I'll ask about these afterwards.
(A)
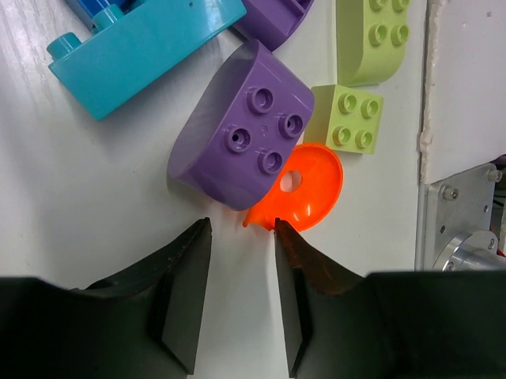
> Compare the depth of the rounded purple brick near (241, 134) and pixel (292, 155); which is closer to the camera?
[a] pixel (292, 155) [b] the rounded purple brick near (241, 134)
[b]
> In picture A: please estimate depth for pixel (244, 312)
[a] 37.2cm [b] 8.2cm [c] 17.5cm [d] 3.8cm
[c]
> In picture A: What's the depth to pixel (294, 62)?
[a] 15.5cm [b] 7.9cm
[a]
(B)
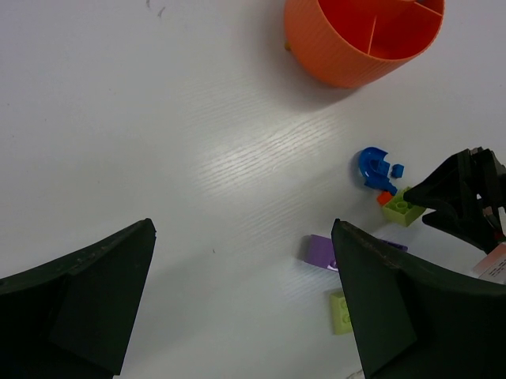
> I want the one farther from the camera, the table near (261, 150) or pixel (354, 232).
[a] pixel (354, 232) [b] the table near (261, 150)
[b]
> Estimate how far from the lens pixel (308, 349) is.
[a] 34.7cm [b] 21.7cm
[a]
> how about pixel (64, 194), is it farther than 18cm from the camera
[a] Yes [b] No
[a]
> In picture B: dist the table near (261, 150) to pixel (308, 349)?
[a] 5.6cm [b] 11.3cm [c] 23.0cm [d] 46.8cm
[c]
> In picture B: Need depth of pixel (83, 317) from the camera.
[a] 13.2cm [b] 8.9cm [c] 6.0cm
[b]
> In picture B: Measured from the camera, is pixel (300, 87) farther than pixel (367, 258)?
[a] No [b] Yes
[b]
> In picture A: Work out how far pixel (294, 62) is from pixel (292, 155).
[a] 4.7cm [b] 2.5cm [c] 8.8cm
[a]
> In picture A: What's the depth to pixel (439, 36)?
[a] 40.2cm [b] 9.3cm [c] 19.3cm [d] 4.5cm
[c]
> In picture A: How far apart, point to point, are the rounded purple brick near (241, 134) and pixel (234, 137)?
0.3cm
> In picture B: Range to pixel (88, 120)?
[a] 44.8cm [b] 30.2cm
[b]
